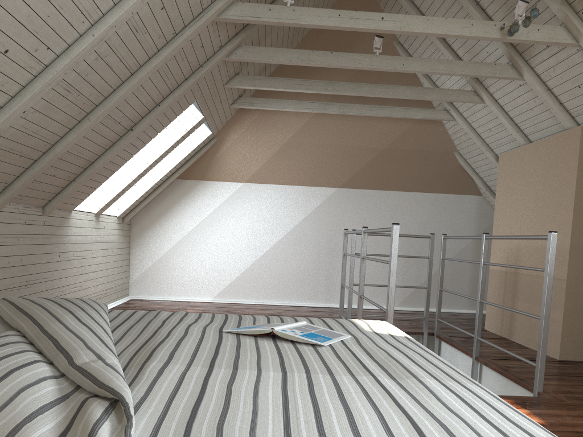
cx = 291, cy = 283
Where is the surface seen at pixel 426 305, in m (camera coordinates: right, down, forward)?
(1.12, 0.18, 4.15)

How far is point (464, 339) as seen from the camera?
3.93 meters

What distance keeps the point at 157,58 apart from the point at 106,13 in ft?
1.99

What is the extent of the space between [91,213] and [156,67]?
1.84 meters

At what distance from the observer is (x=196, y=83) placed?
3388mm

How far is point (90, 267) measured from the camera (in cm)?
415

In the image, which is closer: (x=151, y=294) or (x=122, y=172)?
(x=122, y=172)

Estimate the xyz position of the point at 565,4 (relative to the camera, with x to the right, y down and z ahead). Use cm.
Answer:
(147, -149, 268)

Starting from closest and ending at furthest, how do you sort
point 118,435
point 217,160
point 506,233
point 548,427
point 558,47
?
point 118,435, point 548,427, point 558,47, point 506,233, point 217,160

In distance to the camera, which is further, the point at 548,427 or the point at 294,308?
the point at 294,308

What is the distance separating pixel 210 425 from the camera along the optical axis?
0.68 meters

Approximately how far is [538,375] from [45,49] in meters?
2.68

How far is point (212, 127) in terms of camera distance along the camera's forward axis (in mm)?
4631

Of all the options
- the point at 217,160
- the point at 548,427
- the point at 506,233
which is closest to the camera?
the point at 548,427

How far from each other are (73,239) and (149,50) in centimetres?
174

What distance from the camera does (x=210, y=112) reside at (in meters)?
4.20

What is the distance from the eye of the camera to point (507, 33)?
8.58 ft

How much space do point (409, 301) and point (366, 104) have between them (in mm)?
2133

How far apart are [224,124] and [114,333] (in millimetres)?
3929

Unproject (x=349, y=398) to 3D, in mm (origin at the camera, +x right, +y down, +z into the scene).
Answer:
(95, 190, 826)

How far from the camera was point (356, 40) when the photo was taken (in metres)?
4.40

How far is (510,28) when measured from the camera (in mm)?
2547

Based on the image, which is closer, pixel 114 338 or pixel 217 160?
pixel 114 338
